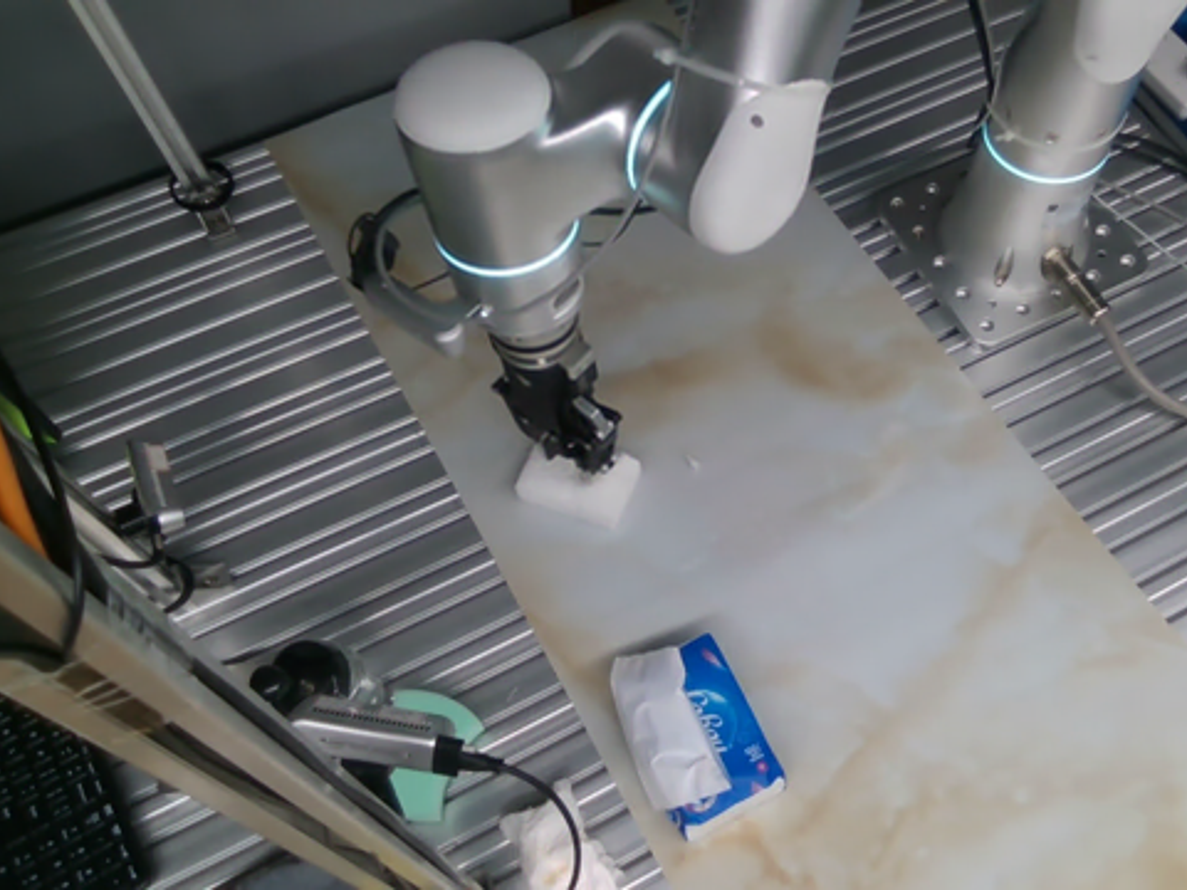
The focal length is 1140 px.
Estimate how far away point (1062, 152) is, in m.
1.04
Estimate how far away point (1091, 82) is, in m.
0.97
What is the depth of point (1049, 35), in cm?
95.5
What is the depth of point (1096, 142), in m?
1.04
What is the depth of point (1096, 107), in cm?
99.8
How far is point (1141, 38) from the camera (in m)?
0.93
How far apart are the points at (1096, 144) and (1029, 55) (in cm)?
11.4
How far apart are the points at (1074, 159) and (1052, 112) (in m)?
0.07
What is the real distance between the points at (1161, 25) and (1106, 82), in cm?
6.1
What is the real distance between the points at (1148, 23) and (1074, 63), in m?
0.06
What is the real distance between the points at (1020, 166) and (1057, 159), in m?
0.04
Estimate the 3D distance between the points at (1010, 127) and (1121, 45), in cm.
14.2
